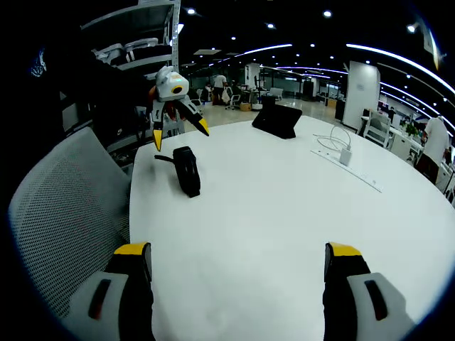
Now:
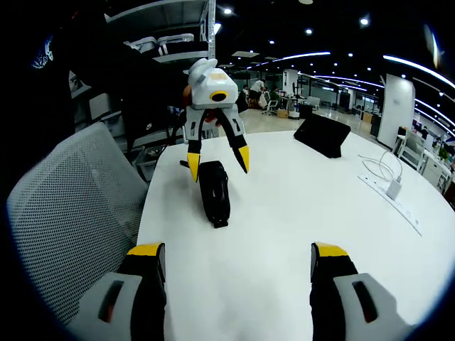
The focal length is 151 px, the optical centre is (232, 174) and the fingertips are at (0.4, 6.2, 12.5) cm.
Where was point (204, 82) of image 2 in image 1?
[167, 81]
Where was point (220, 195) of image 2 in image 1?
[190, 169]
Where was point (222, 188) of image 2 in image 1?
[192, 165]
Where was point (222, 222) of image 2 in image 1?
[195, 193]
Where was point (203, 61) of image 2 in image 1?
[166, 67]
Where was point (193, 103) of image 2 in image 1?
[159, 97]
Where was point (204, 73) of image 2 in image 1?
[167, 75]
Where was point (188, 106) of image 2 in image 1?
[155, 100]
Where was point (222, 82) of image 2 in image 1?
[179, 80]
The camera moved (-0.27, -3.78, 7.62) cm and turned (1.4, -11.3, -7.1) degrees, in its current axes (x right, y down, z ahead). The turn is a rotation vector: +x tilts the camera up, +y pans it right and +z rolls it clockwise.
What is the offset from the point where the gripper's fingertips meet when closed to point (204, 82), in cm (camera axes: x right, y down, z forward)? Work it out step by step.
Match in image 1: (167, 81)
Lens distortion: too large to triangulate
Depth ≈ 19.0 cm
Right of the camera ≈ -4.2 cm
Down from the camera ≈ -13.7 cm
From the fingertips = (right, down, depth) - fingertips = (-4.2, -13.7, 19.0) - (0.4, 6.2, 12.5) = (-4.6, -19.9, 6.5) cm
Between the fingers? no
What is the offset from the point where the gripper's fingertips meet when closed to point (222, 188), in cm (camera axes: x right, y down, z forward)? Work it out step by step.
Match in image 1: (192, 165)
Lens distortion: small
Corrected for the turn = (192, 165) rotated by (-1.4, 11.3, 7.1) degrees = (224, 166)
Parallax in y = 166 - 188 = -22 px
Pixels from centre = 166 - 174 = -8 px
Depth = (focal length × move down - pixels from centre × move ahead) / parallax = (151 × (-3.78) - (-8) × 7.62) / (-22) = (-570.78 - (-60.96)) / (-22) = -509.82 / (-22) = 23.2 cm
Right of the camera = (x - centre x) × depth / focal length = (222 - 232) × 23.2 / 151 = -1.5 cm
Down from the camera = (y - centre y) × depth / focal length = (188 - 174) × 23.2 / 151 = 2.2 cm
From the fingertips = (right, down, depth) - fingertips = (-1.5, 2.2, 23.2) - (0.4, 6.2, 12.5) = (-1.9, -4.0, 10.7) cm
Between the fingers? no
